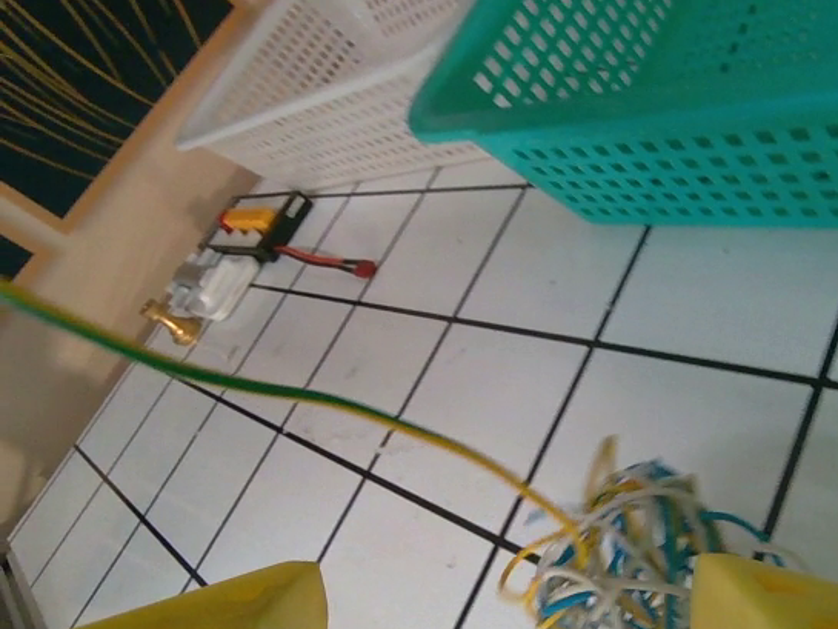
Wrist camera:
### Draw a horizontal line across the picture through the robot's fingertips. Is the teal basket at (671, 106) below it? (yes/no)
no

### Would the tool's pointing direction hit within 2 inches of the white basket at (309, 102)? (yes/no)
no

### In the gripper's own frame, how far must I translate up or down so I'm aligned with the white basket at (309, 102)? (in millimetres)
52 millimetres up

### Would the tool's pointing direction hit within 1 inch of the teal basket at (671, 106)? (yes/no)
no

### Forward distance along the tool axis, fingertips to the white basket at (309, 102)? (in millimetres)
332 millimetres

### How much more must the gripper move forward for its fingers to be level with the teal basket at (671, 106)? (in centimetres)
12.4 centimetres

